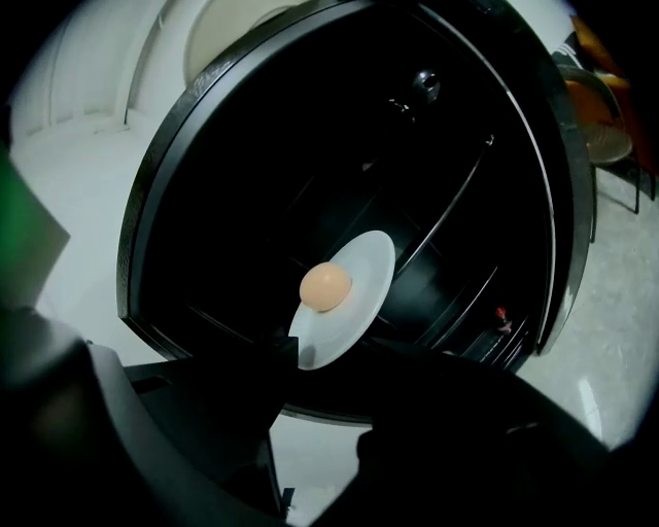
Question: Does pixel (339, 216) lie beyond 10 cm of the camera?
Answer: yes

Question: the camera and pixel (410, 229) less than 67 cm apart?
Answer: yes

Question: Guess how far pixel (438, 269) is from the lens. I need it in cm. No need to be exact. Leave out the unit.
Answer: 44

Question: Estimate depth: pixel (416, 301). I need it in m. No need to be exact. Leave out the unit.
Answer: 0.48

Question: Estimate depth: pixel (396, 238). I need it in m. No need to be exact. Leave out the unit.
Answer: 0.39

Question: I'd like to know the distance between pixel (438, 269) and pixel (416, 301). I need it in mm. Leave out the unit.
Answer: 127

